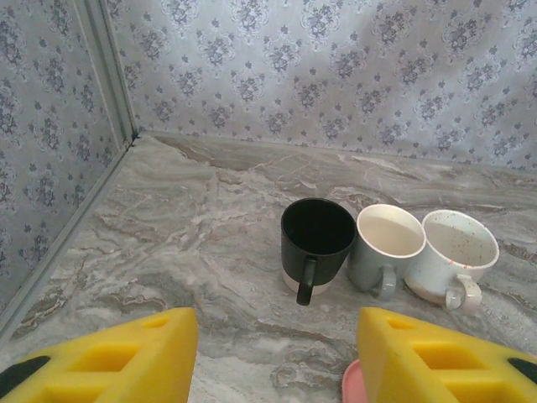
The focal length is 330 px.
1. Is the white speckled mug at x=461, y=251 or the black mug at x=320, y=232 located closer to the gripper's fingertips?
black mug
2. From the pale mug at x=392, y=234 to the white speckled mug at x=461, y=251: what is the 3D move in camera-relative left/right, up/down and forward/back? I need it in mm.
right by 102; down by 25; forward by 24
